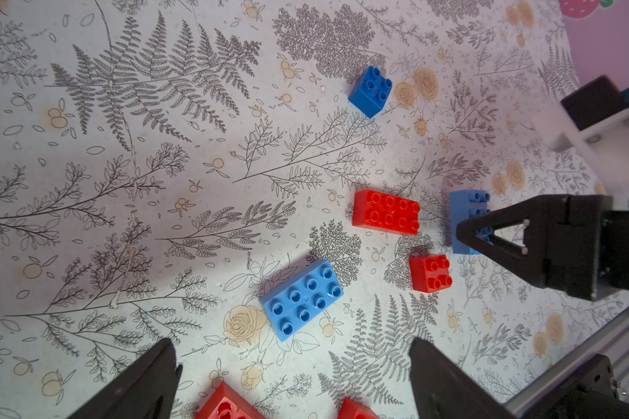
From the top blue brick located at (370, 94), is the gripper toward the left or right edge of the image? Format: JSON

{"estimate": "left"}

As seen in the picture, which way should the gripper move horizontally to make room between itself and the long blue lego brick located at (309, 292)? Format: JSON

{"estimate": "left"}

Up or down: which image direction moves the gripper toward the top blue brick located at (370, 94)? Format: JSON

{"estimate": "up"}

